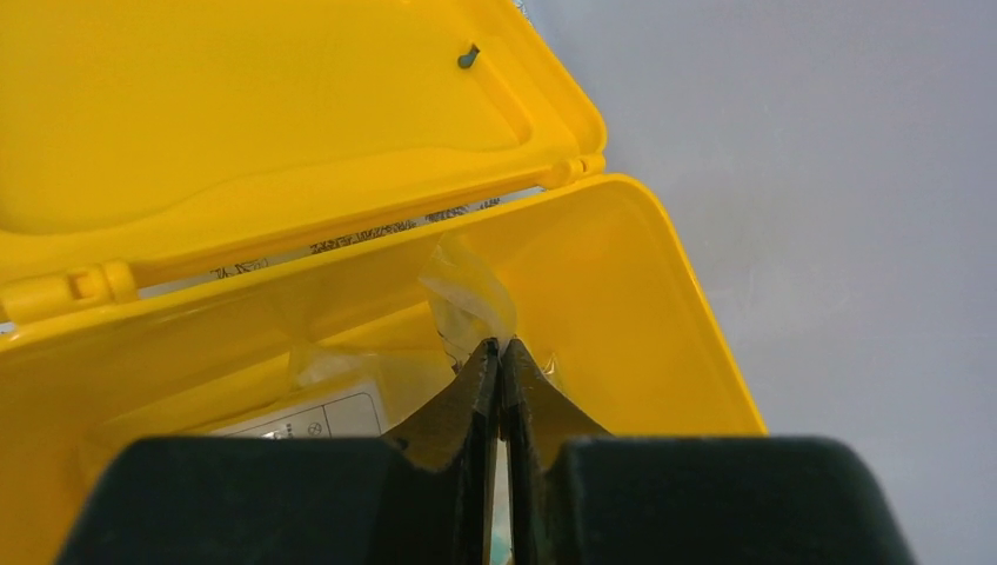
> How far left or right should I steer the arm to line up with the lid at x=226, y=126?
84 mm to the left.
> The lid at x=226, y=126: still ahead of the fingertips after they advance 100 mm in the direction they face?
Nope.
